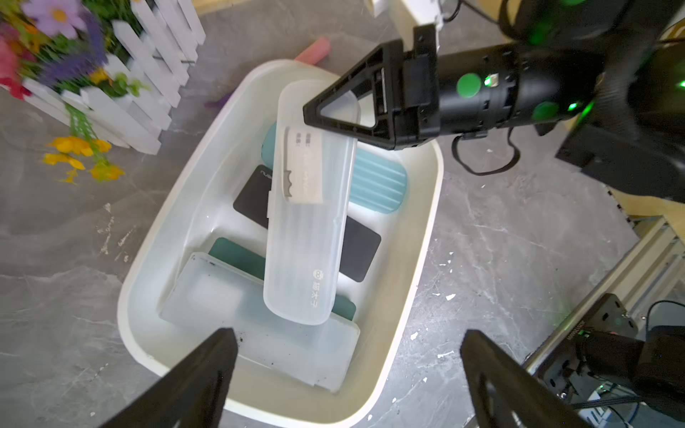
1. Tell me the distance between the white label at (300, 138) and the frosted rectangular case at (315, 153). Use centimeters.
1.8 cm.
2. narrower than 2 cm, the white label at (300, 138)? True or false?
False.
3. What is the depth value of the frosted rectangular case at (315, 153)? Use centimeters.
21.1 cm.
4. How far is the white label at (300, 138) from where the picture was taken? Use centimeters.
21.1 cm.
